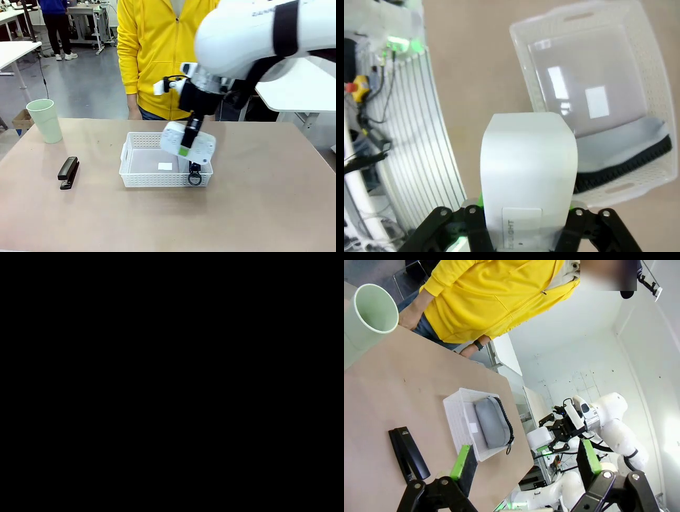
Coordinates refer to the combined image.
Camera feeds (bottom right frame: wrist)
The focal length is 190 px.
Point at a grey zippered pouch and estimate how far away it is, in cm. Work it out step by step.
Location: (492, 427)
Edge pixels: (486, 398), (503, 446)
Apparent span = sqrt((503 - 486)**2 + (446 - 398)**2) = 51 px
Actual span ~ 18.8 cm
Distance from the camera = focal length * actual span / apparent span = 190 * 18.8 / 51 = 70.0 cm
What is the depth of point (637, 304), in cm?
235.6
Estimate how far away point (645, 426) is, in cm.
284.8
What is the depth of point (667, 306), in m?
1.727
